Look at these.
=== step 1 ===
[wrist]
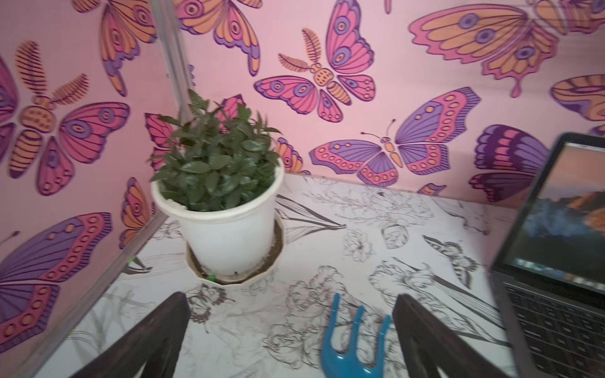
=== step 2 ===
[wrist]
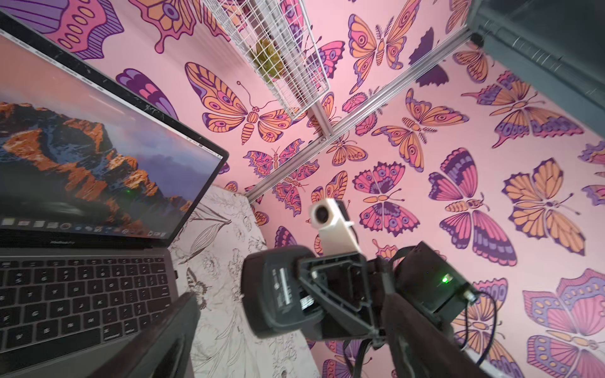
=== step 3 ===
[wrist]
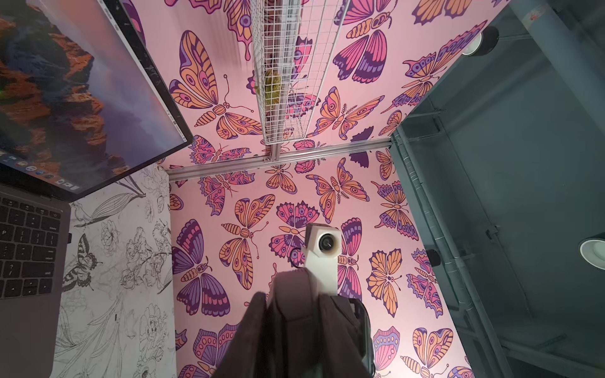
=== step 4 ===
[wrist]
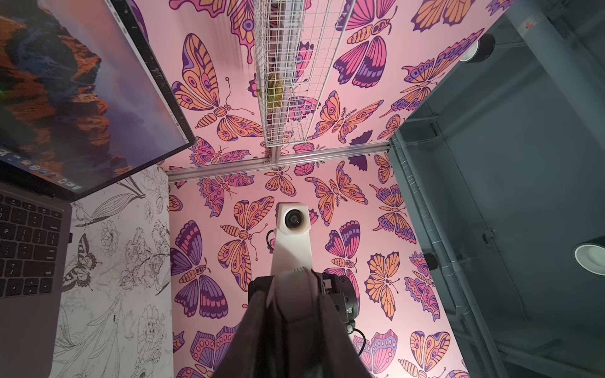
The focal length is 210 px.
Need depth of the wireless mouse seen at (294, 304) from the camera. 81 mm.
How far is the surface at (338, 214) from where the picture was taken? 841 mm.
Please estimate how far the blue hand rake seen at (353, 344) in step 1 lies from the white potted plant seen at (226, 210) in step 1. 219 mm.
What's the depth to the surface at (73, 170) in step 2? 240 mm.
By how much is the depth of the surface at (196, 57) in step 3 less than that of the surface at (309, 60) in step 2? 88 mm.
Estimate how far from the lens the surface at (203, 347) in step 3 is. 655 mm.
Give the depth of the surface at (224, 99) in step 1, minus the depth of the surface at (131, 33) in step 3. 283 mm.
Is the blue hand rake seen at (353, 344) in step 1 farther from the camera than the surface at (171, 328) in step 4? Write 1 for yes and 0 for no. 0
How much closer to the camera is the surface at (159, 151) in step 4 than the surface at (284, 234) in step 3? 443 mm.
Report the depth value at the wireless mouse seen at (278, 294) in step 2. 145 mm.
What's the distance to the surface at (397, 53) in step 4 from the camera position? 533 mm.
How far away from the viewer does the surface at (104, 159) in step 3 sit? 301 mm.
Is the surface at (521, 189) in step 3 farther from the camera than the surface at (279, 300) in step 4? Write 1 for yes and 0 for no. 1
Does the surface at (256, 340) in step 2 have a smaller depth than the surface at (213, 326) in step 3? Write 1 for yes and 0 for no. 1
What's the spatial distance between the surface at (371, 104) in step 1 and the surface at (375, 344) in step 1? 384 mm.
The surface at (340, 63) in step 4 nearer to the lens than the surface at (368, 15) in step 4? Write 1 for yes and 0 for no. 0
